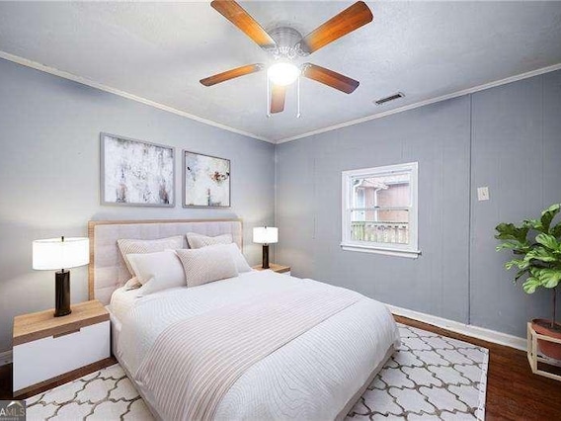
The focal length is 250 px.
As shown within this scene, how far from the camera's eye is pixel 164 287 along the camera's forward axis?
2.39 metres

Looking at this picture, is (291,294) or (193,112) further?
(193,112)

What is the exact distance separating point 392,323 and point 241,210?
263cm

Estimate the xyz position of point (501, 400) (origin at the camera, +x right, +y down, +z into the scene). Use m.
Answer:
(1.54, 1.33, 1.75)

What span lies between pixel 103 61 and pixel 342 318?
2914 millimetres

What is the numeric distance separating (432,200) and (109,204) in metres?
3.64

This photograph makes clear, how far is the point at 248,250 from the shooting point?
4.07 meters

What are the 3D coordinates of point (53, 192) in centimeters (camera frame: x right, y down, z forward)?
(-213, -17, 235)

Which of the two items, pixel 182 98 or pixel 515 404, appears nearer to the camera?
pixel 515 404

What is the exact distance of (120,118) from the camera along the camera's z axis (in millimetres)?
2761

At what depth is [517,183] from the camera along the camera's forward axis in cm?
246

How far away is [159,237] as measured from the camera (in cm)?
295

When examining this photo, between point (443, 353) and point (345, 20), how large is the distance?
2.80 m

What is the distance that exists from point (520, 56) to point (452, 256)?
1.95 meters

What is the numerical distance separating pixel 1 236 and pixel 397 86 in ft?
12.8

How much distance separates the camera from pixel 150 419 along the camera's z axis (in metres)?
1.58

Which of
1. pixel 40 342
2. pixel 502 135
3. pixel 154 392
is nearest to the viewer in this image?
pixel 154 392

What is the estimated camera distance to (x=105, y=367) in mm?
2098

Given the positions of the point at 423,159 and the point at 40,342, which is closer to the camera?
the point at 40,342

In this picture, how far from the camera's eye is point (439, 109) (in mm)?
2889

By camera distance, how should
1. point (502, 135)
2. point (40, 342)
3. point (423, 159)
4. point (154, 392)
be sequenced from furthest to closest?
point (423, 159) > point (502, 135) > point (40, 342) > point (154, 392)

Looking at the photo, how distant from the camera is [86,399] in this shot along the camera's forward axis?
68.4 inches

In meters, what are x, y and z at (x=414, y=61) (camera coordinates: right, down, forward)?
(1.16, -1.29, 2.17)
